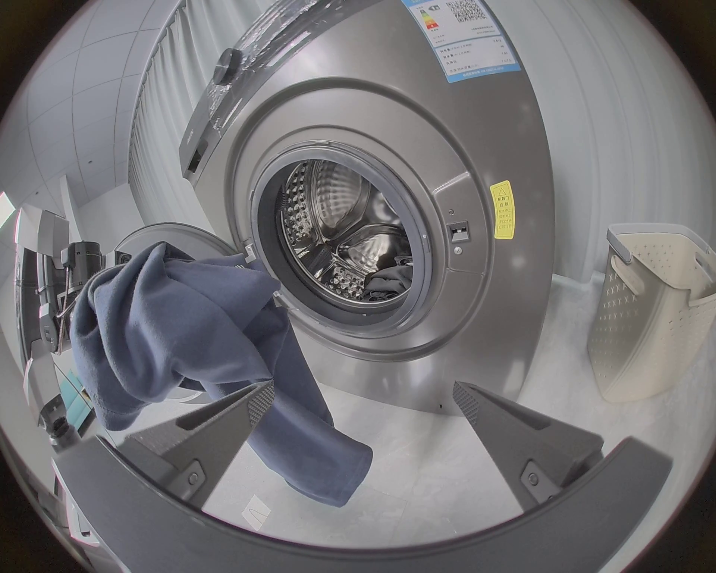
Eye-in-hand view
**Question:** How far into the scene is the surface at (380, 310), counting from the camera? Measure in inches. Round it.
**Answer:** roughly 15 in

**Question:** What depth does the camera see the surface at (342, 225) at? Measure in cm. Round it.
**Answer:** roughly 60 cm

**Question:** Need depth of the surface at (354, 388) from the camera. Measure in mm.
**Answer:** roughly 543 mm

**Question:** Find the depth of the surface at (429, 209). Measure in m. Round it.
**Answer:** roughly 0.19 m

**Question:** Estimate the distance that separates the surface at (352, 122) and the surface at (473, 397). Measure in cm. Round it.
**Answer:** roughly 25 cm

